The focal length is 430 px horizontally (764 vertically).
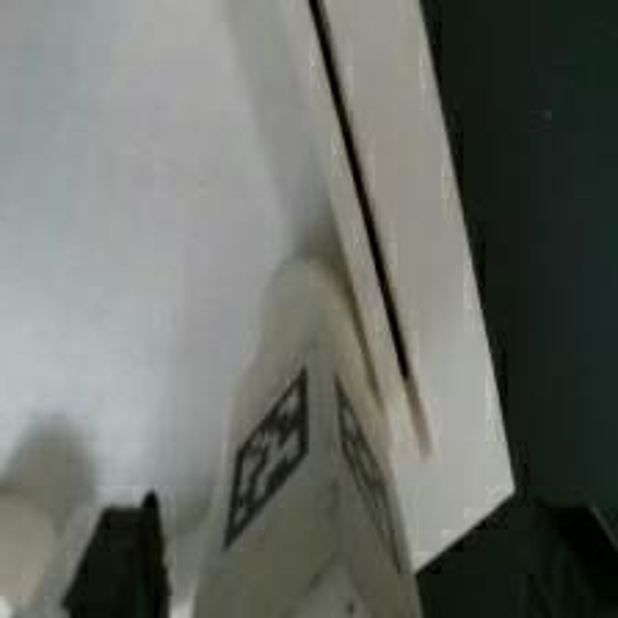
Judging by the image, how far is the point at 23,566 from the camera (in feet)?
0.50

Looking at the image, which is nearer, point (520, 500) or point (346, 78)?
point (346, 78)

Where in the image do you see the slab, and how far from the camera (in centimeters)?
(139, 222), 14.0 centimeters

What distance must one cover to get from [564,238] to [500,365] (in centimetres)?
3.2

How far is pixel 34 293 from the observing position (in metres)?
0.14

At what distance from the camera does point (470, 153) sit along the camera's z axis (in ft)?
0.47

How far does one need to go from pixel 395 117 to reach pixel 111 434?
0.373 ft

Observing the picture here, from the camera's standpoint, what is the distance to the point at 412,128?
113 millimetres

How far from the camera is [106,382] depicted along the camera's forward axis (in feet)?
0.49

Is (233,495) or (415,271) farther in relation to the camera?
(415,271)

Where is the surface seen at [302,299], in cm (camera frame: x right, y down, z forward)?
(-0.3, -0.1, 12.2)

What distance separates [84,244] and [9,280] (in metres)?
0.03

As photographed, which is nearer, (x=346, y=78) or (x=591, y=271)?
(x=346, y=78)

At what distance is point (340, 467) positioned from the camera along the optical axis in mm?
71

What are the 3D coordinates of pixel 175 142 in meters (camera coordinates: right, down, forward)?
(-0.043, -0.028, 0.136)

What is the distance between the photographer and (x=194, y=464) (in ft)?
0.52

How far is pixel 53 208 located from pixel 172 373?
47 millimetres

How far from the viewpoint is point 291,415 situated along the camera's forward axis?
0.289 ft
